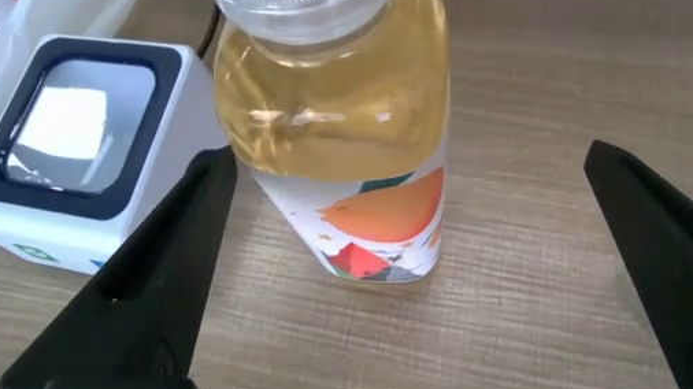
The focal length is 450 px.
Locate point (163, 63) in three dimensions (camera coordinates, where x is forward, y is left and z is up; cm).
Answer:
(22.4, 9.0, 6.5)

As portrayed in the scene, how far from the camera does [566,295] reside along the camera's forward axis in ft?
0.66

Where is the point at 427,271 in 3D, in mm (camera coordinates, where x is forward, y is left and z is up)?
(210, -38, -36)

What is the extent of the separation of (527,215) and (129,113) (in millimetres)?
202

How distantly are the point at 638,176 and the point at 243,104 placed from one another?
9.1 cm

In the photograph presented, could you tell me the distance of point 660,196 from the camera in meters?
0.09

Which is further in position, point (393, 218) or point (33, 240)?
point (33, 240)

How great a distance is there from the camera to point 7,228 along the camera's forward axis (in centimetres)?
21.1

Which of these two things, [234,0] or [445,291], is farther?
[445,291]

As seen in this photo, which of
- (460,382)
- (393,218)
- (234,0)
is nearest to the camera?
(234,0)

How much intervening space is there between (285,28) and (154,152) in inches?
5.91

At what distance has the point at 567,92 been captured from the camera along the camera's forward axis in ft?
0.82

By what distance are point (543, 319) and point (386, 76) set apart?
0.505ft

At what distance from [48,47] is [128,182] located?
0.10 metres

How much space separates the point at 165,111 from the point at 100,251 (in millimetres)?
70

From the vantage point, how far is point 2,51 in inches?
9.77

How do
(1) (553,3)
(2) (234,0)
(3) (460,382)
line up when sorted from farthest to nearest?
1. (1) (553,3)
2. (3) (460,382)
3. (2) (234,0)

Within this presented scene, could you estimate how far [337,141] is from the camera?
0.332ft

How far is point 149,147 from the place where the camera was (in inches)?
8.30

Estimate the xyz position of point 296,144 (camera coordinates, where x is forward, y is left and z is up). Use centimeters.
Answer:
(10.2, 1.1, 1.2)

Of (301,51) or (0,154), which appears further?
(0,154)

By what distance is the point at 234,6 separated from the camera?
3.23 inches

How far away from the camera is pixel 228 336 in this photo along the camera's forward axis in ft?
0.70
